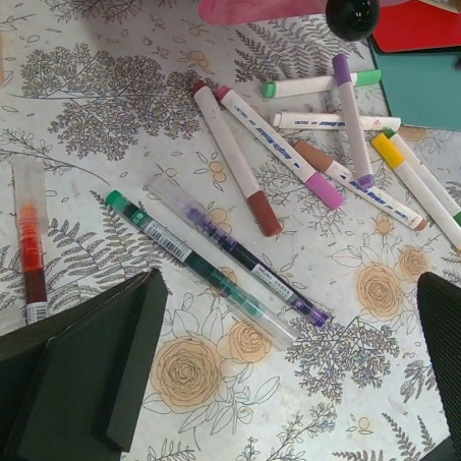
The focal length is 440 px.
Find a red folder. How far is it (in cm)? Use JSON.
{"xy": [416, 27], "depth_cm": 44.1}
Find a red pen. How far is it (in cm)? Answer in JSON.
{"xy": [30, 188], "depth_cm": 24.0}
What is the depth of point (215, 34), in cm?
34.9
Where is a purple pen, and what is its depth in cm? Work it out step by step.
Location: (167, 190)
Endpoints: (154, 179), (322, 325)
Apparent size = √((322 - 154)² + (325 - 179)²) = 223 px
True size ≈ 14.1 cm
Depth = focal length · true size / apparent size = 440 · 14.1 / 223 = 27.8 cm
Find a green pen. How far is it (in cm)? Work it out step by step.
Location: (248, 308)
Endpoints: (107, 196), (291, 342)
Apparent size = √((291 - 107)² + (342 - 196)²) = 235 px
True size ≈ 14.1 cm
Depth = focal length · true size / apparent size = 440 · 14.1 / 235 = 26.4 cm
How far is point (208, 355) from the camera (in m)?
0.252
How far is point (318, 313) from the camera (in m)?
0.284
